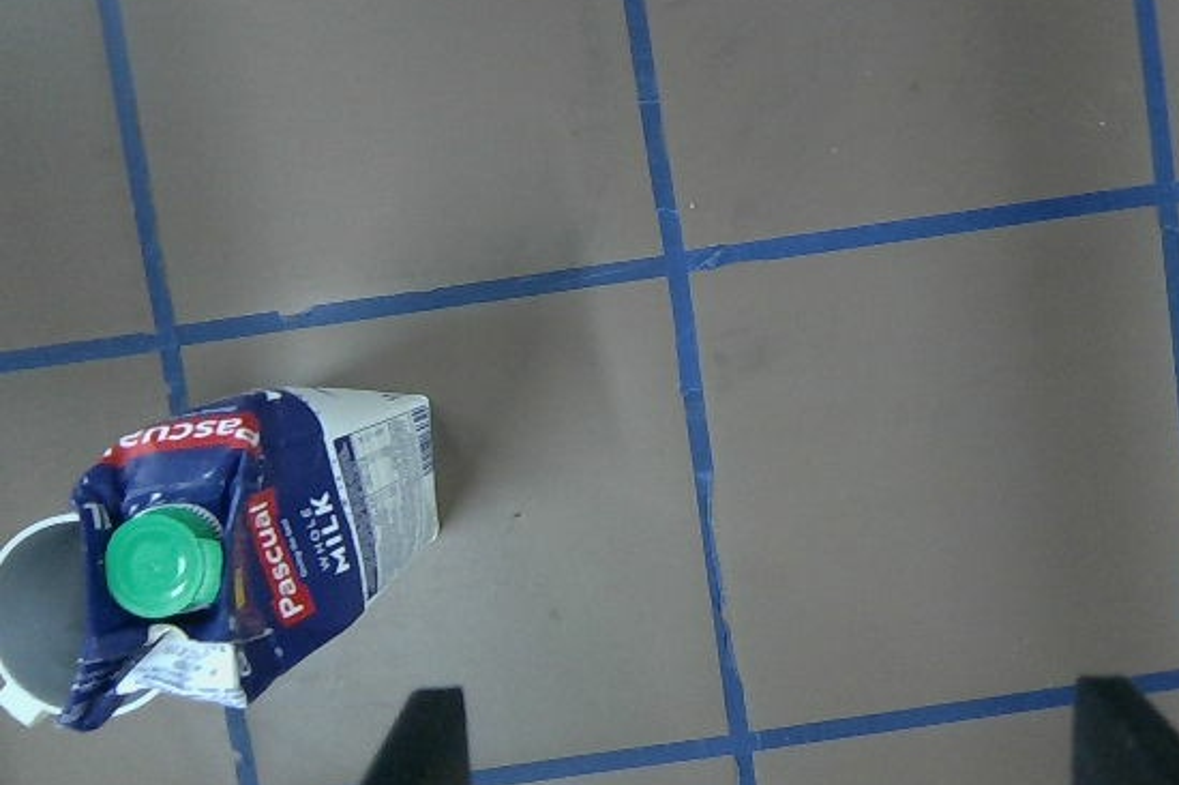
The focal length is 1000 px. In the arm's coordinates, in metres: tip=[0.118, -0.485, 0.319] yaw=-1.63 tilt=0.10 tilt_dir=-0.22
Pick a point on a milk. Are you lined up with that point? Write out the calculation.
Milk: at (234, 550)
Spot straight below the gripper: (707, 456)
Offset right in the image ~ -0.145 m
Offset up in the image ~ -0.001 m
Image right, in the arm's axes = (cos(yaw), sin(yaw)) = (cos(-1.63), sin(-1.63)) = (-0.059, -0.998)
Image up, in the arm's axes = (-sin(yaw), cos(yaw)) = (0.998, -0.059)
Move = offset right * image right + offset up * image up = -0.145 * (-0.059, -0.998) + (-0.001) * (0.998, -0.059) = (0.008, 0.145) m
Target = tip + move = (0.118, -0.485) + (0.008, 0.145) = (0.126, -0.340) m
Distance to move = sqrt(0.008**2 + 0.145**2) = 0.145 m
Lined up (within 0.02 m)? 0.145 >= 0.02, so no
